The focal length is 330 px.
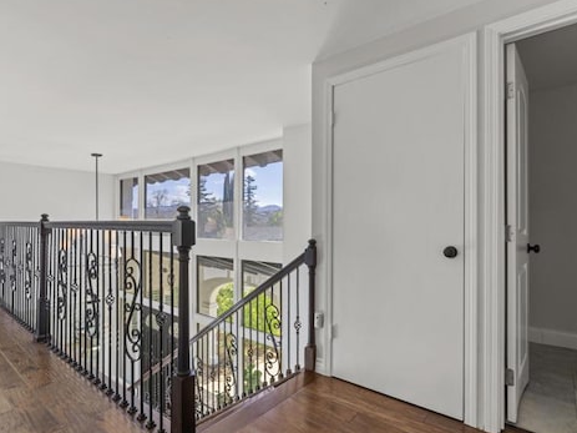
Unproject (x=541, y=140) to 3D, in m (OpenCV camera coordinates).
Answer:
(2.25, -0.67, 3.09)

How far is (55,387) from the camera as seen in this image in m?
1.91

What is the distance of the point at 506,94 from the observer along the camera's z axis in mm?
1798

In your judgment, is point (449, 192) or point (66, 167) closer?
point (449, 192)

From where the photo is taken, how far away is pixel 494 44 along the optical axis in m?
1.75

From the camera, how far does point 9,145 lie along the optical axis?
4724mm

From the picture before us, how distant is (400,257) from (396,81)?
1036 millimetres

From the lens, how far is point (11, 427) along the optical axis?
60.1 inches

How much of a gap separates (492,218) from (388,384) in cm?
112

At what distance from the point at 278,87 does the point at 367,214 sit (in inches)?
59.9

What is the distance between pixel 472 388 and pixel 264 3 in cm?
236

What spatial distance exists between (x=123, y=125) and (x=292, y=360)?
11.2 feet

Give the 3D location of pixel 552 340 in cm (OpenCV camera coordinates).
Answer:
(225, 106, 290)

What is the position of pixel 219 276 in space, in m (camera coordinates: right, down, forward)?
(-1.15, 1.00, 5.44)

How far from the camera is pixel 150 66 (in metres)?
2.54

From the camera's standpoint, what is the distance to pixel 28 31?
6.73 ft

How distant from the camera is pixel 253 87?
9.74ft

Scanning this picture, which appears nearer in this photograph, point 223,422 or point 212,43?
point 223,422

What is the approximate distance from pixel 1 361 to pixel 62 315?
46cm

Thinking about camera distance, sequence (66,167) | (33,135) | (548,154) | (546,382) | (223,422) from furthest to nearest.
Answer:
(66,167) > (33,135) > (548,154) > (546,382) > (223,422)

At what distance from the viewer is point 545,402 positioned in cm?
193

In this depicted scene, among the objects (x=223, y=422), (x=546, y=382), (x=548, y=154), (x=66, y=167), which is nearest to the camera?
(x=223, y=422)
